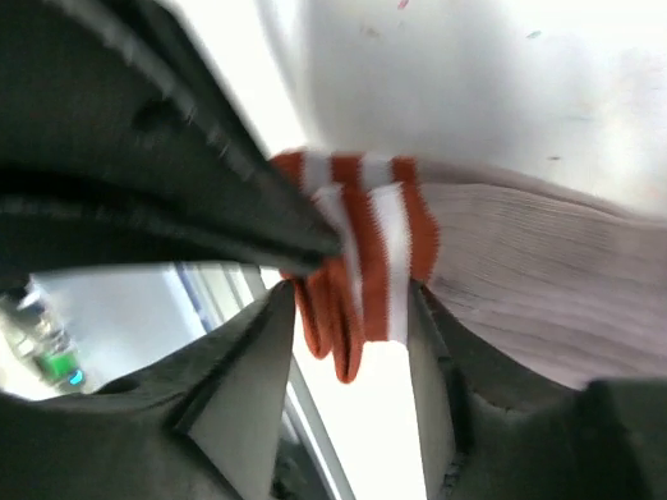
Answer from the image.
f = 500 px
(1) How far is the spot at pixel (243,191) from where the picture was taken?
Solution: 10.0 cm
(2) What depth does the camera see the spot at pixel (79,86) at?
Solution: 6.6 cm
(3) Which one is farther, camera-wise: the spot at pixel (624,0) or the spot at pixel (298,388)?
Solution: the spot at pixel (298,388)
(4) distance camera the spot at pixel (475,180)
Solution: 13.8 cm
